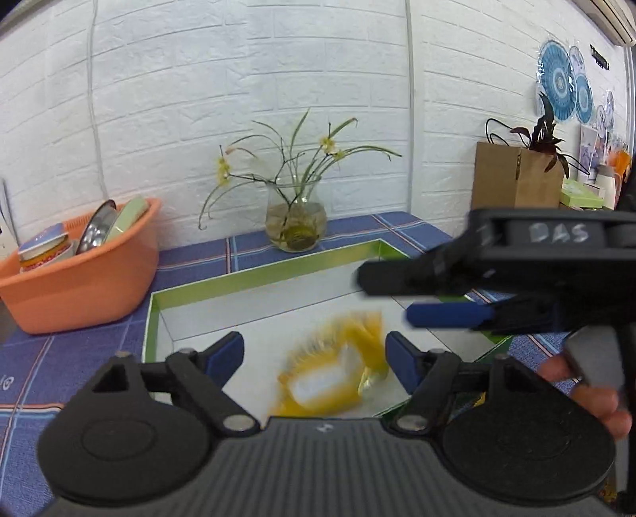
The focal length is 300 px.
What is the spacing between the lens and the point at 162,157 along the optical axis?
1.511 feet

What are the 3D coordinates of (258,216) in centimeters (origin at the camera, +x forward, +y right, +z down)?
(57.5, -13.6, -9.4)

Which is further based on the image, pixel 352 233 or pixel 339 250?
pixel 352 233

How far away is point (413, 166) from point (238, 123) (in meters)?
0.388

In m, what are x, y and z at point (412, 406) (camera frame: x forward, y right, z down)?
(0.066, 0.021, 0.036)

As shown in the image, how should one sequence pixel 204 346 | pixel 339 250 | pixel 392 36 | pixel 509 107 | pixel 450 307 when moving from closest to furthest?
pixel 450 307 → pixel 204 346 → pixel 339 250 → pixel 392 36 → pixel 509 107

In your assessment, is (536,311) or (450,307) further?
(450,307)

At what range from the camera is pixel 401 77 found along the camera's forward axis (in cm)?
52.8

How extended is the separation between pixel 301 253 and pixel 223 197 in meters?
0.193

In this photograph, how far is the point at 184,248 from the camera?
535mm

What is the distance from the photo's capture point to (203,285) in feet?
0.940

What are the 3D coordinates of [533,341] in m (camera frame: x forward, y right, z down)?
(0.269, 0.234, 0.088)

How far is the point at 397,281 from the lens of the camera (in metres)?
0.123

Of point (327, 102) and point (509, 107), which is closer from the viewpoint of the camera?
point (327, 102)

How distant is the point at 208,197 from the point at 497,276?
1.762 feet

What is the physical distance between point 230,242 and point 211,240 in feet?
0.160

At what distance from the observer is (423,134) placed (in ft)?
1.962

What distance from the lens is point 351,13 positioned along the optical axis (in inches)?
17.08

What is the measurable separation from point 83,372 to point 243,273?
0.237 m

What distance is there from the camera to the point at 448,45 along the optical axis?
0.512 metres

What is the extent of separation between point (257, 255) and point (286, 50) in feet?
1.270

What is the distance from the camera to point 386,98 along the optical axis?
54.3cm

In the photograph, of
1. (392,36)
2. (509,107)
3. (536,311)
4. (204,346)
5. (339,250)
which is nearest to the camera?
(536,311)
